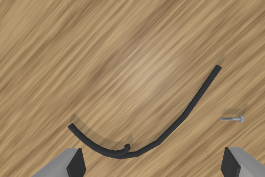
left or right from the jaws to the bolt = right
